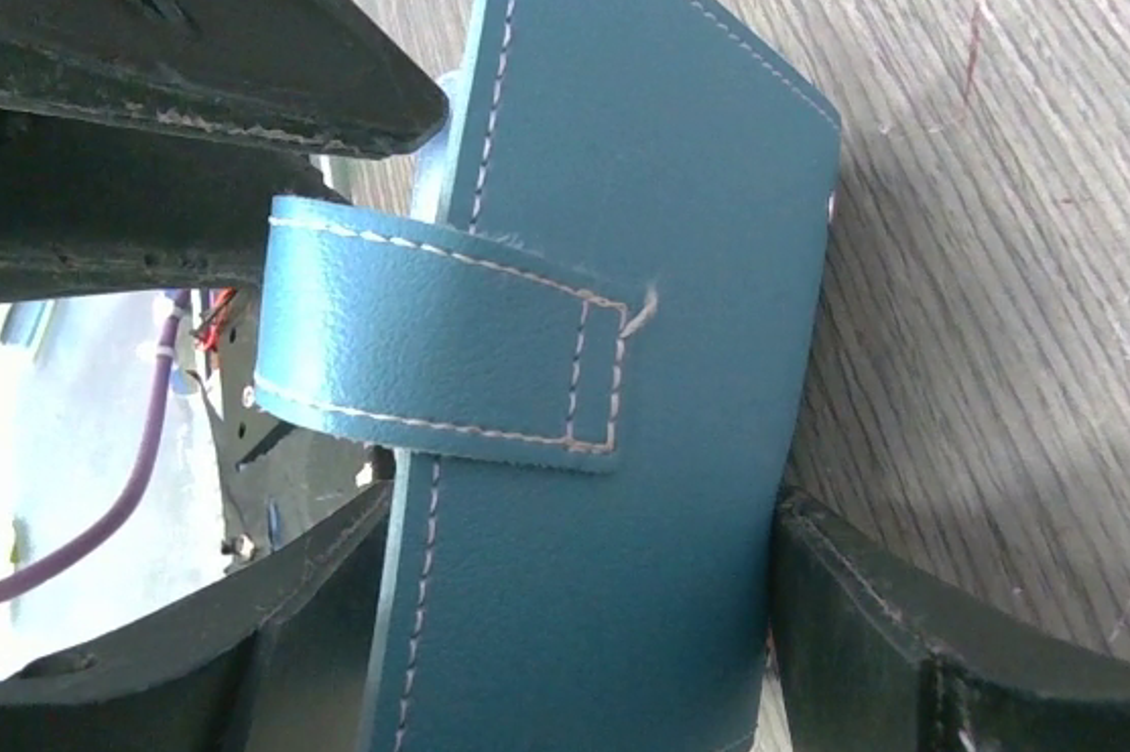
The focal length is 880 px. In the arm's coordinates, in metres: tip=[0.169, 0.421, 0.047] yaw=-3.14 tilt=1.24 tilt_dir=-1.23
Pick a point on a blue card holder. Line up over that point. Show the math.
Blue card holder: pixel (545, 334)
Going straight down, the gripper lands at: (709, 515)
Offset right in the image ≈ 0.042 m, ignoring height (the point only appears left of the landing spot because of the viewpoint)
Offset up in the image ≈ 0.010 m
Image right, in the arm's axes = (cos(yaw), sin(yaw)) = (cos(-3.14), sin(-3.14)) = (-1.000, -0.002)
Image up, in the arm's axes = (-sin(yaw), cos(yaw)) = (0.002, -1.000)
Move = offset right × image right + offset up × image up = 0.042 × (-1.000, -0.002) + 0.010 × (0.002, -1.000) = (-0.042, -0.010) m
New position = tip + move = (0.169, 0.421) + (-0.042, -0.010) = (0.127, 0.411) m
Length of the move = √((-0.042)² + (-0.010)²) = 0.043 m
Already lined up (within 0.02 m)? 0.043 ≥ 0.02, so no
